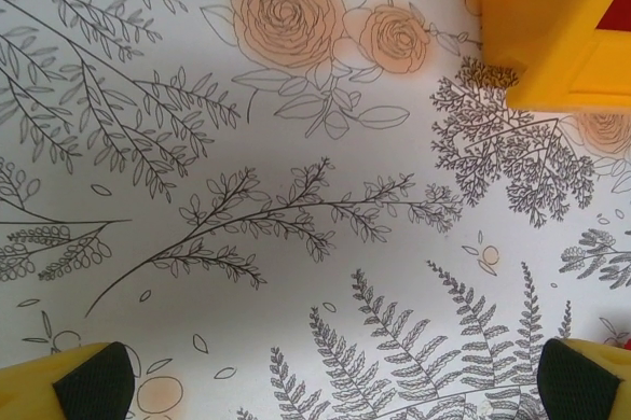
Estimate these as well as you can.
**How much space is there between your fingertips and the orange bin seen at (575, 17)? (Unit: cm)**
About 11.2 cm from the orange bin.

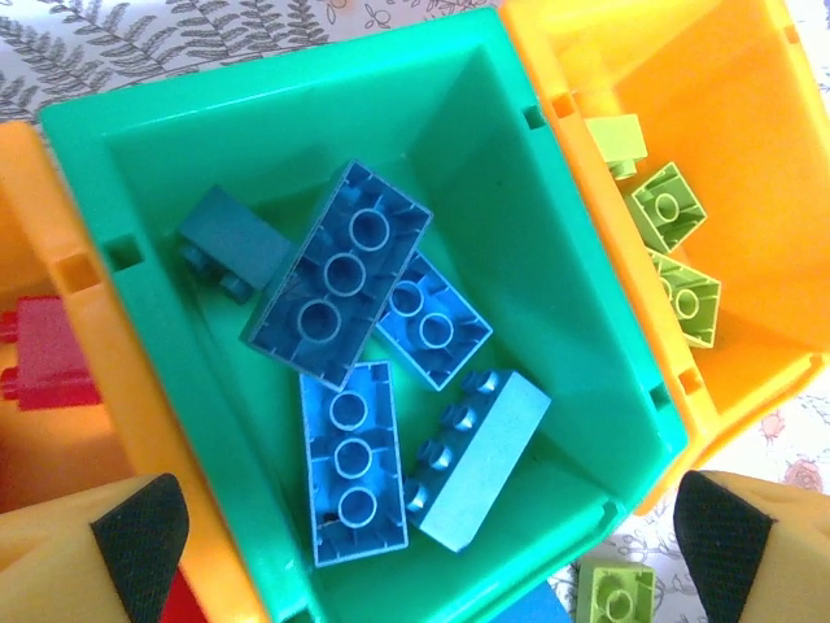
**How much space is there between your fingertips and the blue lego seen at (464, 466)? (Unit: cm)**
About 8.1 cm from the blue lego seen at (464, 466).

